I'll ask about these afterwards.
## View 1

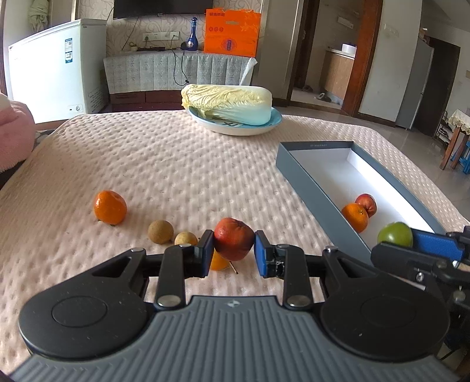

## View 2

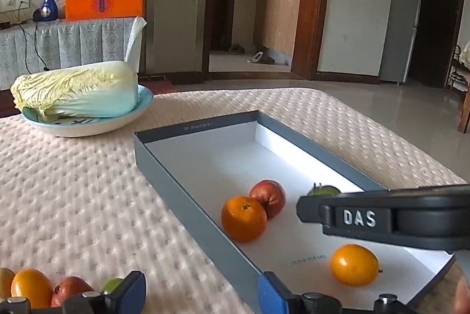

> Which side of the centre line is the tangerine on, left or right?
right
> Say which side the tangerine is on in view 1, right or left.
left
